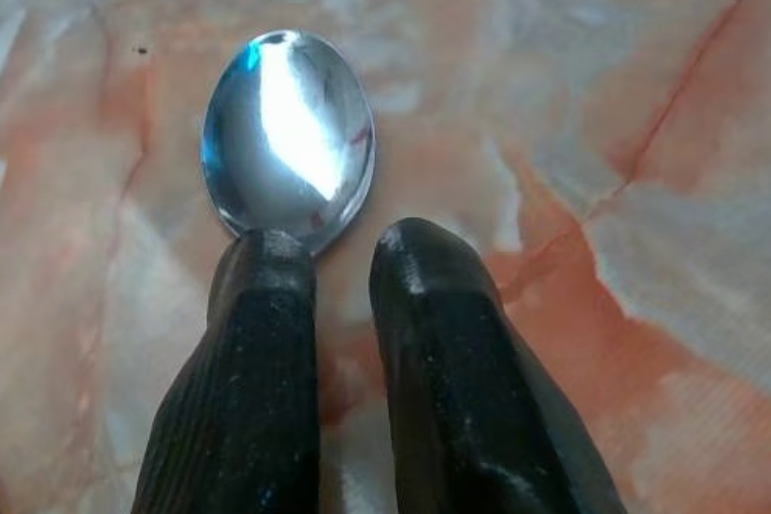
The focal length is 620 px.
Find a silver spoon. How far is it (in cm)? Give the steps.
Position in the image: (288, 145)
Edges: (207, 115), (373, 161)
Span in pixels = √((373 - 207)² + (161 - 115)²) = 172 px
Real span ≈ 4.4 cm
Distance = focal length × real span / span in pixels = 620 × 4.4 / 172 = 15.9 cm
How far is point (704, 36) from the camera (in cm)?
17.1
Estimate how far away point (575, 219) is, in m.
0.141
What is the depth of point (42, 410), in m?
0.129
